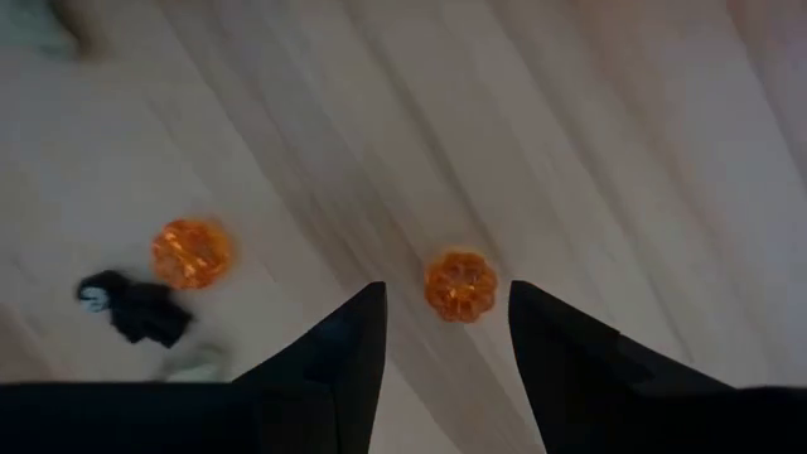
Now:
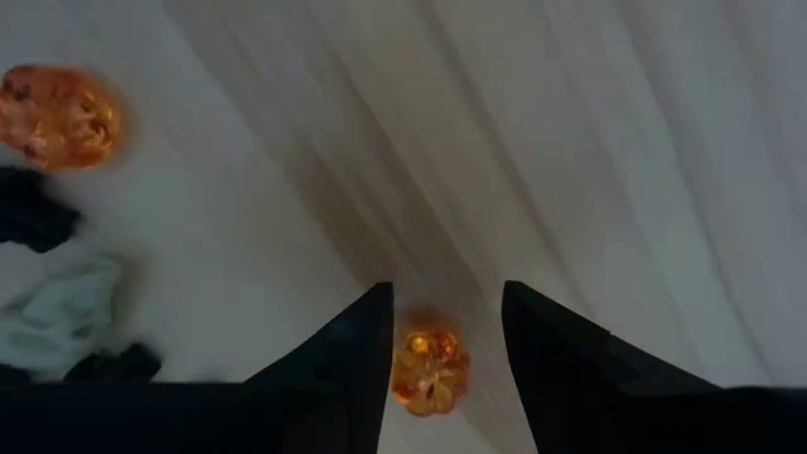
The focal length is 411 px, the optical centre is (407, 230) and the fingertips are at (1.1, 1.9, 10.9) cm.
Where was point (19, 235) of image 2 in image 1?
[150, 332]
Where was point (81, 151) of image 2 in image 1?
[203, 276]
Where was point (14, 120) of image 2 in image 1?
[164, 259]
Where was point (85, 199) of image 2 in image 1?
[197, 304]
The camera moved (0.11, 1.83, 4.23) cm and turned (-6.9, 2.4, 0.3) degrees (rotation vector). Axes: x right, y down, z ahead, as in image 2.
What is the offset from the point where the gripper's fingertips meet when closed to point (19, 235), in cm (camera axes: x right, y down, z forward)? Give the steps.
Match in image 1: (150, 332)
Lens distortion: small
With the camera's turn undone = (150, 332) rotated by (6.9, -2.4, -0.3) degrees = (132, 284)
Disparity in x = 132 - 19 = 113 px
Pixels from centre = 132 - 407 = -275 px
Depth = (focal length * move right - pixels from centre * move ahead) / disparity = (411 * 0.11 - (-275) * 4.23) / 113 = (45.21 - (-1163.25)) / 113 = 1208.46 / 113 = 10.7 cm
Right of the camera ≈ -10.3 cm
Down from the camera ≈ 0.1 cm
From the fingertips = (right, down, depth) - fingertips = (-10.3, 0.1, 10.7) - (1.1, 1.9, 10.9) = (-11.4, -1.8, -0.2) cm
Between the fingers? no
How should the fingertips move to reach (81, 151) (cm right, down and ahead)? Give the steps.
Match in image 1: (203, 276)
Lens distortion: small
With the camera's turn undone = (203, 276) rotated by (6.9, -2.4, -0.3) degrees = (183, 228)
Disparity in x = 183 - 81 = 102 px
Pixels from centre = 183 - 407 = -224 px
Depth = (focal length * move right - pixels from centre * move ahead) / disparity = (411 * 0.11 - (-224) * 4.23) / 102 = (45.21 - (-947.52)) / 102 = 992.73 / 102 = 9.7 cm
Right of the camera ≈ -7.9 cm
Down from the camera ≈ -1.9 cm
From the fingertips = (right, down, depth) - fingertips = (-7.9, -1.9, 9.7) - (1.1, 1.9, 10.9) = (-9.0, -3.8, -1.2) cm
Between the fingers? no
